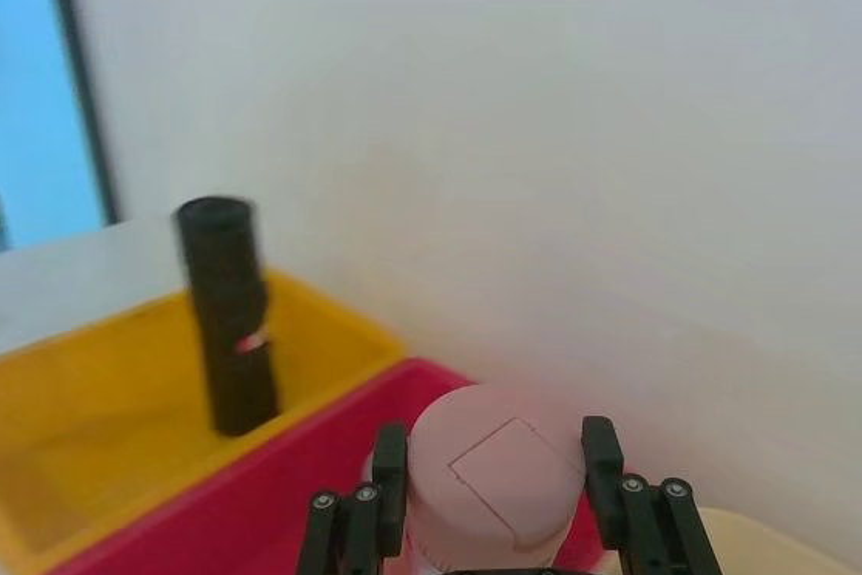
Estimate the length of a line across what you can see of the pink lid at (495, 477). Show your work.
Actual span ≈ 4.5 cm
Opposite edges: (410, 477), (583, 477)
Apparent span = 583 − 410 = 173 px
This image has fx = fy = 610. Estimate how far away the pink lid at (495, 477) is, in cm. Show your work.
Depth = focal length × actual span ÷ apparent span = 610 × 4.5 ÷ 173 = 15.9 cm
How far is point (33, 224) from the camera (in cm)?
111.5
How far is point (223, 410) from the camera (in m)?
0.400
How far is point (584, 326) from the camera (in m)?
0.390
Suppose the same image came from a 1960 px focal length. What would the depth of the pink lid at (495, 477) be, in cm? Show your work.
Depth = focal length × actual span ÷ apparent span = 1960 × 4.5 ÷ 173 = 51.0 cm
